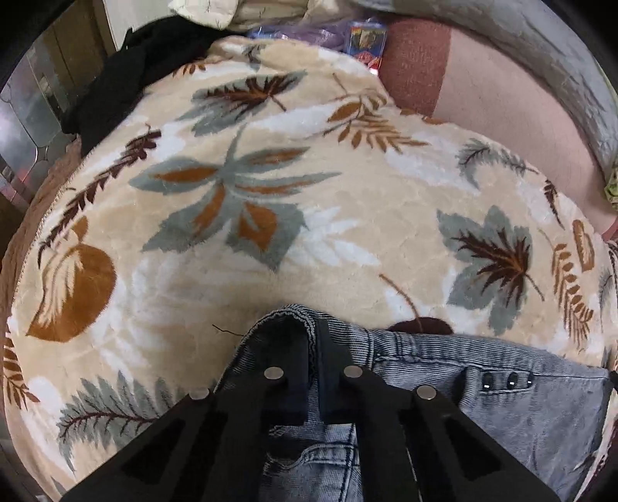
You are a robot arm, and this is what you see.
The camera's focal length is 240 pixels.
[request] how far away is the point at 206,75 from the camera in this shot
[reply] approximately 251 millimetres
[request] Distance, the point at 206,75 to the point at 186,162?
[reply] approximately 236 millimetres
[request] Roughly how far is the point at 443,235 from the point at 251,119 in the actual scene?
[reply] approximately 215 millimetres
[request] What's the range from the camera to the point at 143,248?
[reply] approximately 150 millimetres
[request] How far does the point at 186,162 lie from the point of view of this shot?
[reply] approximately 160 millimetres
